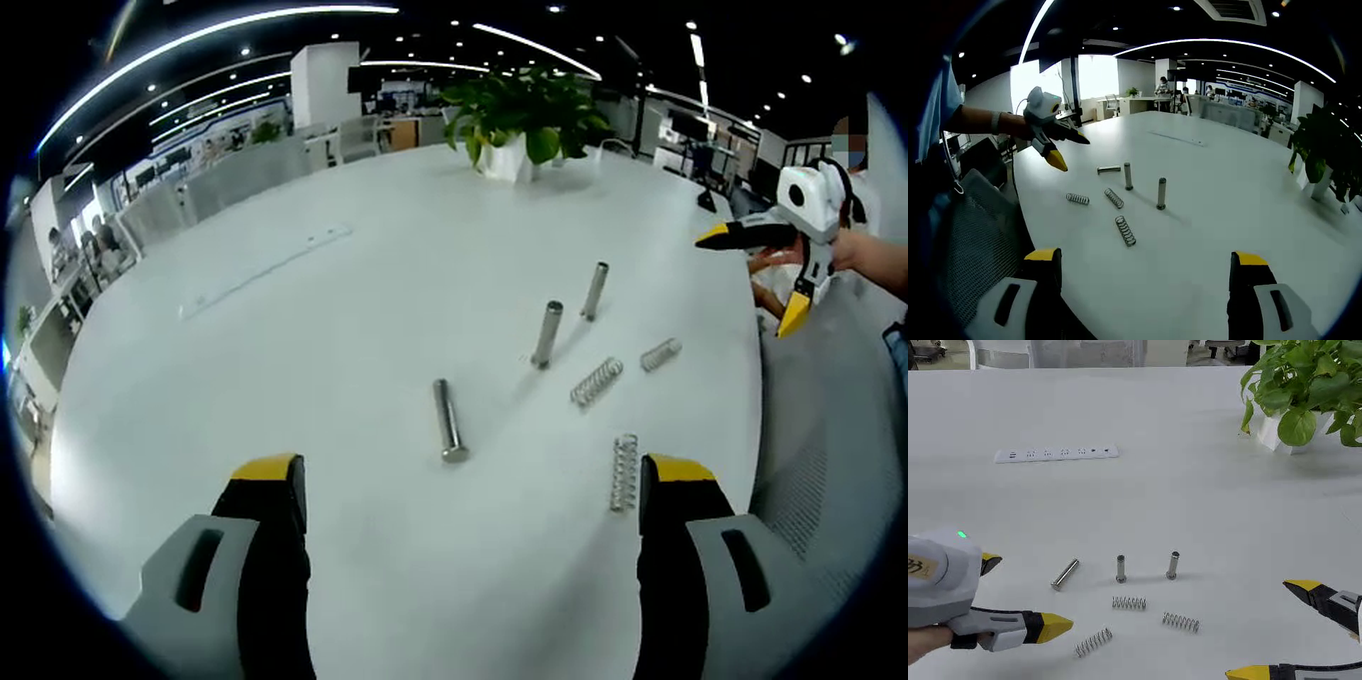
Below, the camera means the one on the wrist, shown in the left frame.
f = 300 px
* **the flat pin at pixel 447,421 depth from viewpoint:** 19 cm
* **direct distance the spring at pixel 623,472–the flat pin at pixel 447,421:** 12 cm
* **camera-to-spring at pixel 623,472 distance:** 16 cm
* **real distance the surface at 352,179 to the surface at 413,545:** 82 cm
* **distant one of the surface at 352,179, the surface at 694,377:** The surface at 352,179
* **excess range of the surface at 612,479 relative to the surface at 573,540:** 3 cm
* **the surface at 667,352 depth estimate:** 23 cm
